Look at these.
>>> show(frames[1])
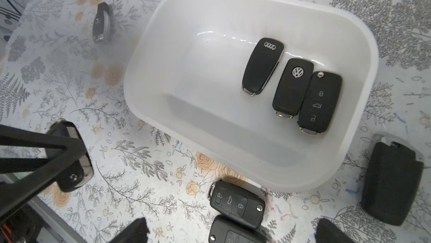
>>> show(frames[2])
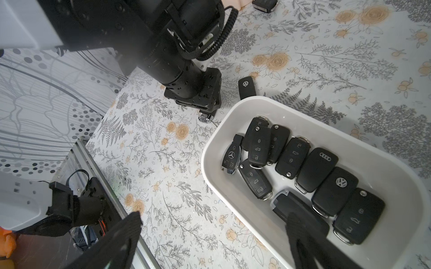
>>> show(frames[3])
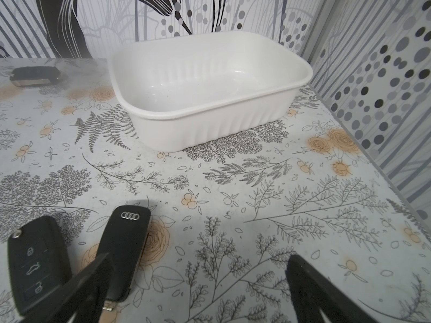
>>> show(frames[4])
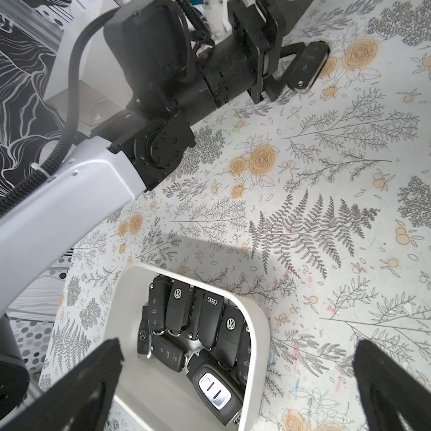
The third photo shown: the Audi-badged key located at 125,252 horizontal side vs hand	left
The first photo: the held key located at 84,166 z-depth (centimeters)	17.2
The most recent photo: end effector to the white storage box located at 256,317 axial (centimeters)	12.3
